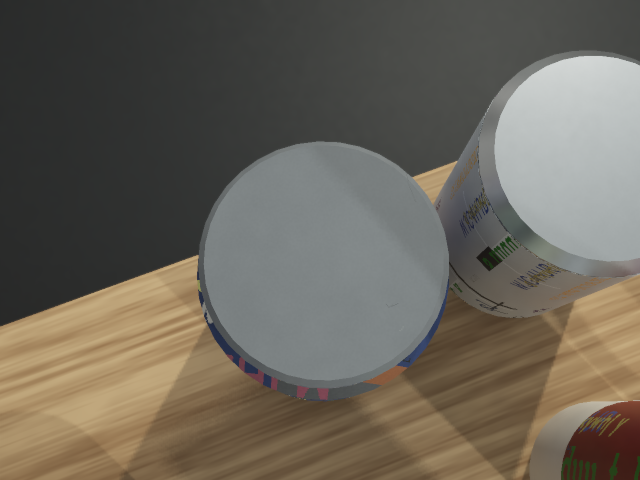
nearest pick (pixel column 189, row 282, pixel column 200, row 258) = pixel column 200, row 258
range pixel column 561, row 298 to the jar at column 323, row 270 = 9.6 cm
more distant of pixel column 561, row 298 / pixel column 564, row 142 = pixel column 561, row 298
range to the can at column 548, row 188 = 21.4 cm
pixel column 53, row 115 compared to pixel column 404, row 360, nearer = pixel column 404, row 360
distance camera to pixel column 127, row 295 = 31.7 cm
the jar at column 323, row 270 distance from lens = 21.2 cm
